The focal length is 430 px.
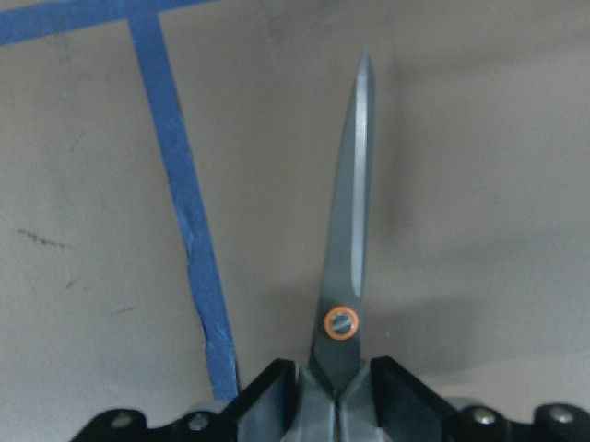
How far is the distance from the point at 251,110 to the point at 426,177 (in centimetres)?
6.4

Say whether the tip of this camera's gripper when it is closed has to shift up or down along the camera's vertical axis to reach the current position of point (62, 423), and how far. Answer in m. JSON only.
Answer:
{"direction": "down", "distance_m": 0.019}

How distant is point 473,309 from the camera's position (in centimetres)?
15.8

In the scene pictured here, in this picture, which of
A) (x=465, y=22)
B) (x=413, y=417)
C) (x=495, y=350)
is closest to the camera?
(x=413, y=417)

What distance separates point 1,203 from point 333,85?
0.399 ft

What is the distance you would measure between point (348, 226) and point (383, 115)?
0.131 ft

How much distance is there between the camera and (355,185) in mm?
145

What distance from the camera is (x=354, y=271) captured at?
13.4cm

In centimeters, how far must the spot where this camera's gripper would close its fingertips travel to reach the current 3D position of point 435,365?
4.0

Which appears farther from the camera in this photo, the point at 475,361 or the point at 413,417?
the point at 475,361

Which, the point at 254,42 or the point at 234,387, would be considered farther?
the point at 234,387

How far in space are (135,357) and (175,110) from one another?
0.09 m

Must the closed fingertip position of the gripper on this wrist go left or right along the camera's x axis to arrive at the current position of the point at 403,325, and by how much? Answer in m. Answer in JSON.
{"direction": "right", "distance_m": 0.027}

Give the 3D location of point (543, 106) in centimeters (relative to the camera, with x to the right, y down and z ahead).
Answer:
(8.3, -3.9, 14.5)

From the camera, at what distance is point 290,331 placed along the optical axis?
0.16 meters

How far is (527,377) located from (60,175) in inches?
7.34

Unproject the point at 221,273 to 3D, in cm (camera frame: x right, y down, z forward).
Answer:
(-2.8, 1.9, 15.3)

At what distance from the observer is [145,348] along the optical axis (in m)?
0.16

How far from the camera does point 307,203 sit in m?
0.15

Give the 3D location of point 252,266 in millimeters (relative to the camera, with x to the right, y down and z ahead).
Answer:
(-17, 17, 153)

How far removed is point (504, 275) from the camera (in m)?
0.15

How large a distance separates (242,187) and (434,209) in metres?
0.07

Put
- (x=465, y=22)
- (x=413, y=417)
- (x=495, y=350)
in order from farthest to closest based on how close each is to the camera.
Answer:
(x=495, y=350), (x=465, y=22), (x=413, y=417)

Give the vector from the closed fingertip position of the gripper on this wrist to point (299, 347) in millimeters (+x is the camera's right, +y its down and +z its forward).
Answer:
(-12, -11, -2)

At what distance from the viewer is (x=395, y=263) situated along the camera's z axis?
154 millimetres

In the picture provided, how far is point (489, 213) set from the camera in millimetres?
151
